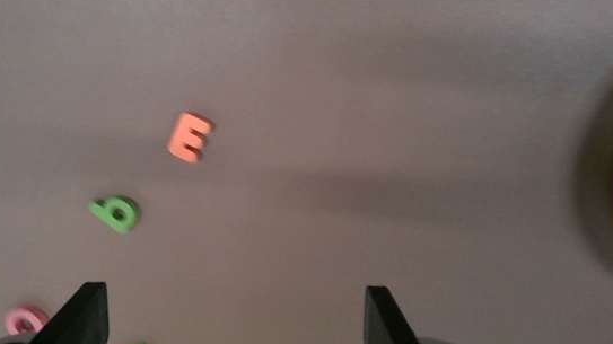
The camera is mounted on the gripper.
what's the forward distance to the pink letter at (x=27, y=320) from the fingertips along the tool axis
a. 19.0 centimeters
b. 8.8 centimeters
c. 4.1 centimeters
a
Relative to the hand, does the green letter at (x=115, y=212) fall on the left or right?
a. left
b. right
a
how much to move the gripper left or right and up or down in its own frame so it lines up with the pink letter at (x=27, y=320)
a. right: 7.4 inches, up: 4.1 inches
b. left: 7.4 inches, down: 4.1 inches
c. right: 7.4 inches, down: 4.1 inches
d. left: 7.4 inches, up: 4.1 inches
b
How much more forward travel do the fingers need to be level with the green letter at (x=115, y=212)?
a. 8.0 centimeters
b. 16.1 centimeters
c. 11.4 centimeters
b
